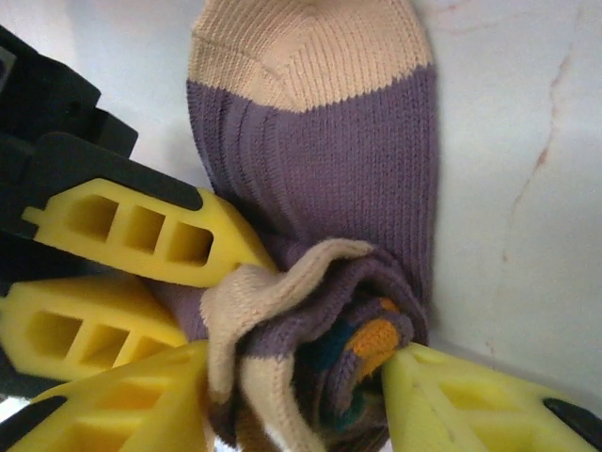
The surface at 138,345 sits 9.1 cm from the camera.
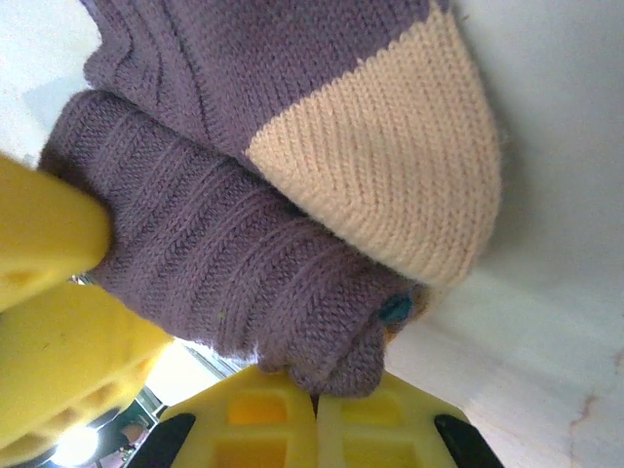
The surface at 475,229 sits 5.9 cm from the camera.
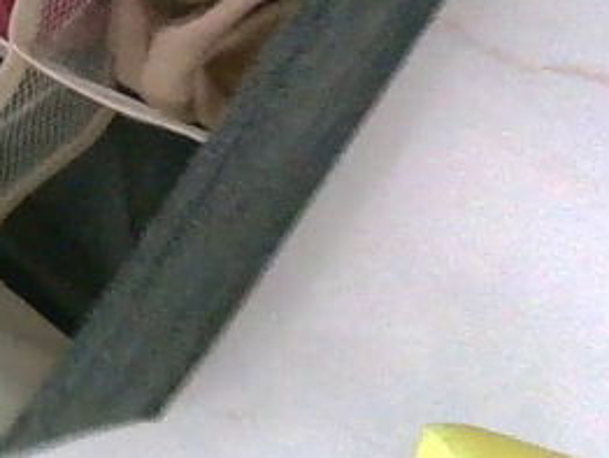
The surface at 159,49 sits 19.1 cm from the camera.
